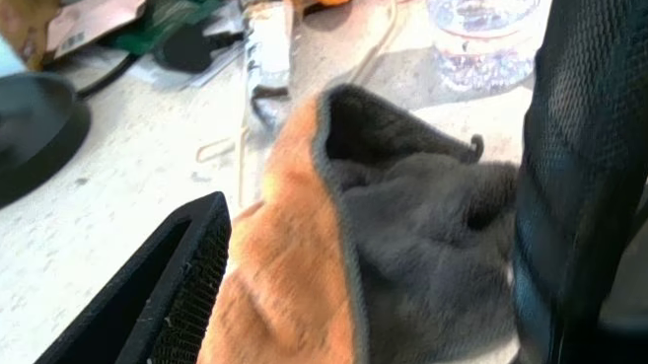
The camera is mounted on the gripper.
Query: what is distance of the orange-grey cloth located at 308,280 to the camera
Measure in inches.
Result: 9.3
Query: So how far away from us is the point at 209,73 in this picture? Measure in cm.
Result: 47.1
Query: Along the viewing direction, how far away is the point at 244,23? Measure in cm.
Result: 44.9
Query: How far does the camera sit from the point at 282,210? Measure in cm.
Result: 24.3
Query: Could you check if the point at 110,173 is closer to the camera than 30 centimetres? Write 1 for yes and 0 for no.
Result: 0
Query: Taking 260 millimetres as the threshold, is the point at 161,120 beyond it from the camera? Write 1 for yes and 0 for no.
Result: 1
